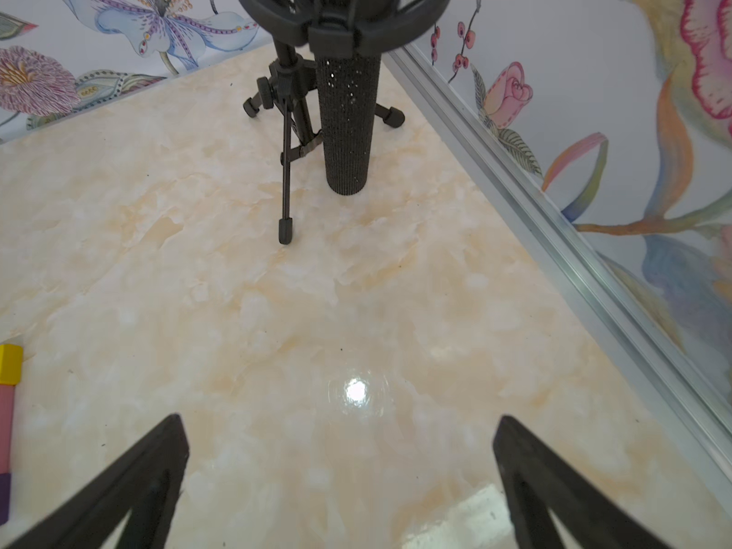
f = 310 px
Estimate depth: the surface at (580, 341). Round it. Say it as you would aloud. twenty-four centimetres
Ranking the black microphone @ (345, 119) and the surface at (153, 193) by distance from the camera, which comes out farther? the surface at (153, 193)
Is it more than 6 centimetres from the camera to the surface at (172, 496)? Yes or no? yes
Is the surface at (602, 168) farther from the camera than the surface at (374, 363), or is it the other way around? the surface at (602, 168)
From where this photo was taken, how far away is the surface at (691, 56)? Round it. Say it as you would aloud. twenty centimetres
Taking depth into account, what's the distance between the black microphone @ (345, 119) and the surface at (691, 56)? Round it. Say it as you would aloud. twenty-two centimetres
